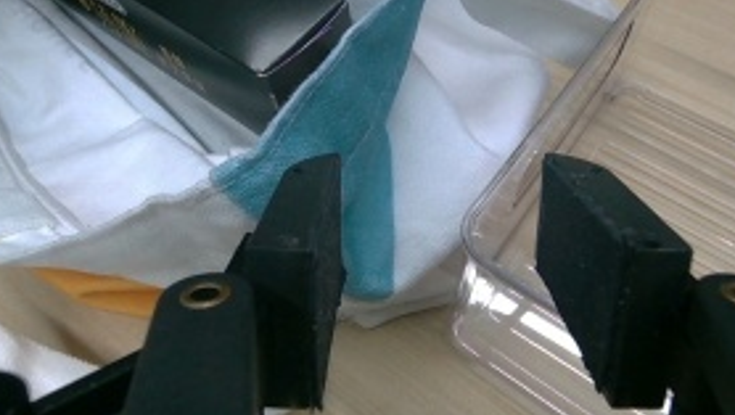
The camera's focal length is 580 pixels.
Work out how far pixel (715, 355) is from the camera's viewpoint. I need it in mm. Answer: 63mm
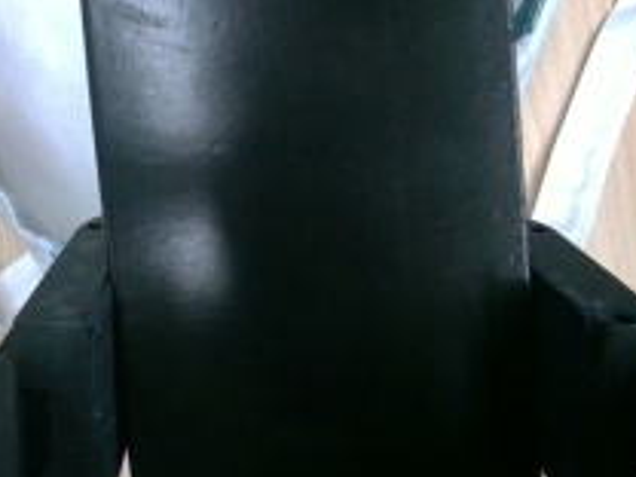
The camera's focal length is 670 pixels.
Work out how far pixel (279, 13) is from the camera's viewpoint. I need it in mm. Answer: 74mm
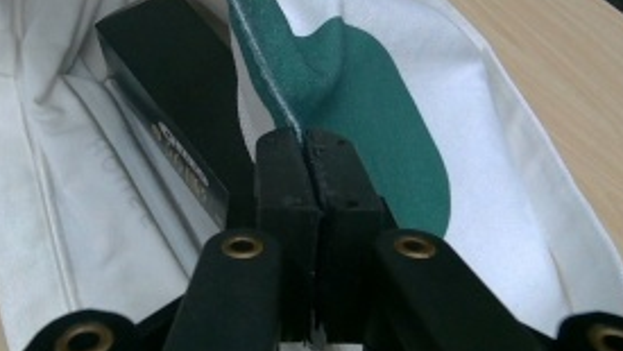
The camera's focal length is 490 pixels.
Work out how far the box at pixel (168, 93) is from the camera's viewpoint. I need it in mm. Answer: 222mm
